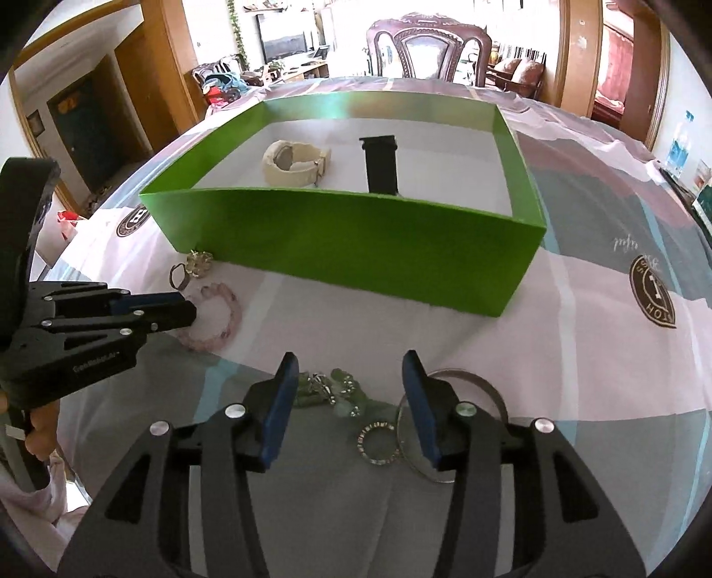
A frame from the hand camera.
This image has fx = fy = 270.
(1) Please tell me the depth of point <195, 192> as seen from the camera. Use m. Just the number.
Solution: 0.142
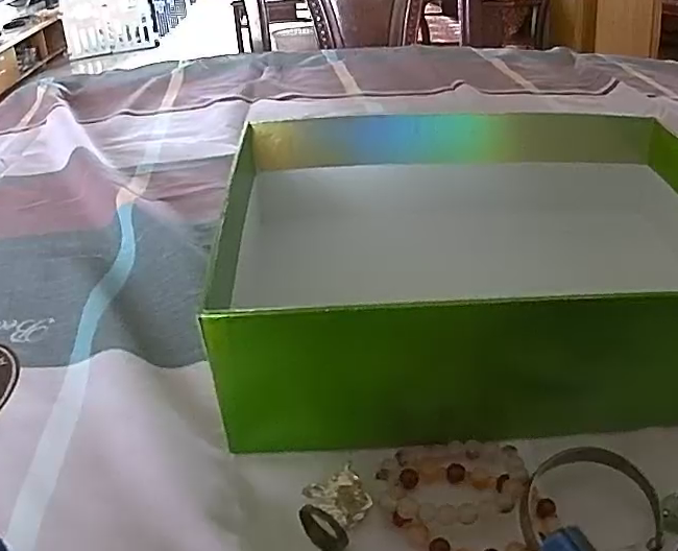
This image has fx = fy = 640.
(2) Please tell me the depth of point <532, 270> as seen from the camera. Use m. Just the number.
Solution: 0.365
